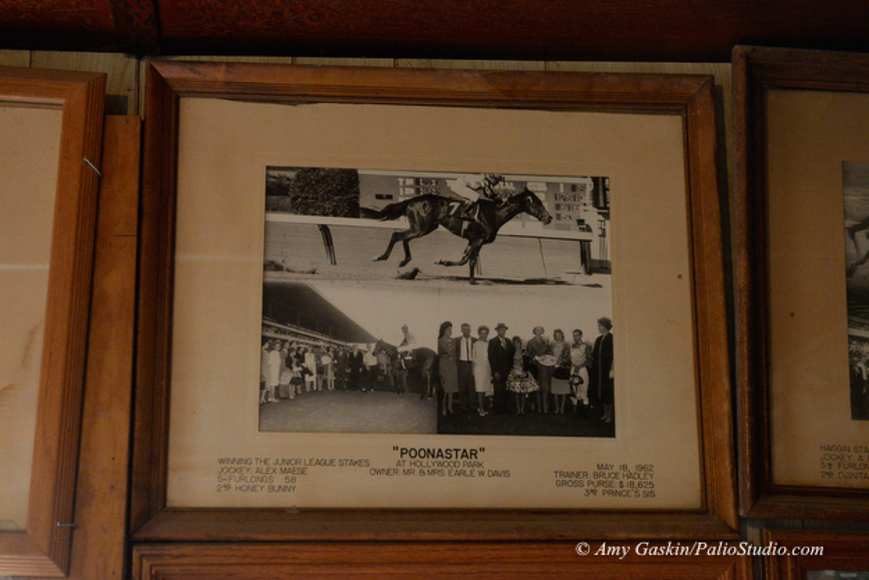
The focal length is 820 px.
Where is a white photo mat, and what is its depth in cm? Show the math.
Location: (447, 148)
Endpoints: (175, 294), (693, 327)
Size in pixels = √((693 − 175)² + (327 − 294)²) = 519 px
Actual size ≈ 47.3 cm
Depth = focal length × actual size ÷ size in pixels = 820 × 47.3 ÷ 519 = 74.7 cm
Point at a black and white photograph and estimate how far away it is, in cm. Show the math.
Location: (437, 303)
Endpoints: (264, 295), (609, 312)
Size in pixels = √((609 − 264)² + (312 − 295)²) = 345 px
Actual size ≈ 31.6 cm
Depth = focal length × actual size ÷ size in pixels = 820 × 31.6 ÷ 345 = 75.1 cm
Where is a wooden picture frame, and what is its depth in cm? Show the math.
Location: (427, 95)
Endpoints: (139, 295), (723, 299)
Size in pixels = √((723 − 139)² + (299 − 295)²) = 584 px
Actual size ≈ 52.9 cm
Depth = focal length × actual size ÷ size in pixels = 820 × 52.9 ÷ 584 = 74.3 cm
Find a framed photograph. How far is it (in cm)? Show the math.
Location: (428, 305)
Endpoints: (141, 292), (725, 317)
Size in pixels = √((725 − 141)² + (317 − 292)²) = 585 px
Actual size ≈ 53.3 cm
Depth = focal length × actual size ÷ size in pixels = 820 × 53.3 ÷ 585 = 74.7 cm
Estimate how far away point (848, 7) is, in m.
0.738
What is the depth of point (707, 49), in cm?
79.9
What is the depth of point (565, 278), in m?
0.760
